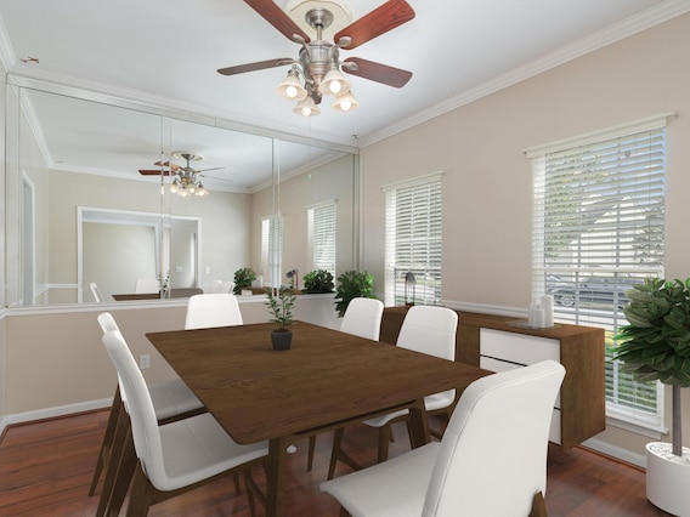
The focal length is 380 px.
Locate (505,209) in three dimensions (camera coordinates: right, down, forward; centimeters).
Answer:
(133, -41, 322)

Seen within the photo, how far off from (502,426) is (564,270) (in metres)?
2.31

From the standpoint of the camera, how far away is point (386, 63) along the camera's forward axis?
9.71 ft

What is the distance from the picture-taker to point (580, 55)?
2751 mm

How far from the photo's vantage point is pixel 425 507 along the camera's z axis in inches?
36.3

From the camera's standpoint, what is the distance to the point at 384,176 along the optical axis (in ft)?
14.8

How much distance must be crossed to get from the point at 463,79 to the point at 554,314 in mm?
2046

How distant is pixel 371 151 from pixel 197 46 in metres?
2.47

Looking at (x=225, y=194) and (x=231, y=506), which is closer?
(x=231, y=506)

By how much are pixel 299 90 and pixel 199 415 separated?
1.77m

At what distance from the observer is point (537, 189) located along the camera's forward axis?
3.04 m

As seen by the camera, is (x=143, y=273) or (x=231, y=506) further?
(x=143, y=273)

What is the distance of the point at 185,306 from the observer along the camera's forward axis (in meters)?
3.63

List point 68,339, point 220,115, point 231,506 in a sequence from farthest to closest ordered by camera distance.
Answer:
1. point 220,115
2. point 68,339
3. point 231,506

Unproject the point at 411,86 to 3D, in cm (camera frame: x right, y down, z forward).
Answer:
(57, -150, 336)

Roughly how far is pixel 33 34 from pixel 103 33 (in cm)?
48

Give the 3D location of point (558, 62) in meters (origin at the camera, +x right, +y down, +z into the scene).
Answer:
(1.56, -1.44, 2.87)

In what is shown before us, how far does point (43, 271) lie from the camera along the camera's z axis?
2.99 meters

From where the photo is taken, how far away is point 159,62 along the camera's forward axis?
9.40 ft

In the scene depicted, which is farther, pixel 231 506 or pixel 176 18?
pixel 176 18

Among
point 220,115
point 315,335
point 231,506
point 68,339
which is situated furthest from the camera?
point 220,115

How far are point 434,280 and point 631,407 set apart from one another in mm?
1822

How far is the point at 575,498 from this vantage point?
2129mm
